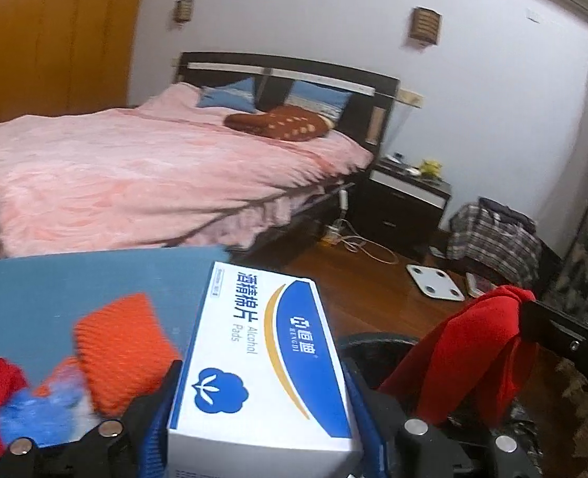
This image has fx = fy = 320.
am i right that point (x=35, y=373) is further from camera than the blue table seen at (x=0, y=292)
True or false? false
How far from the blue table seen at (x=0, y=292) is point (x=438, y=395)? about 0.54 meters
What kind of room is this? A bedroom
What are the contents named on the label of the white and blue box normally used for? They are normally used for cleaning and disinfecting skin or small surfaces.
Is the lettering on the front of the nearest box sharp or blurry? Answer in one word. Sharp
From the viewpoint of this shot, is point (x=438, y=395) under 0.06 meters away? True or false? false
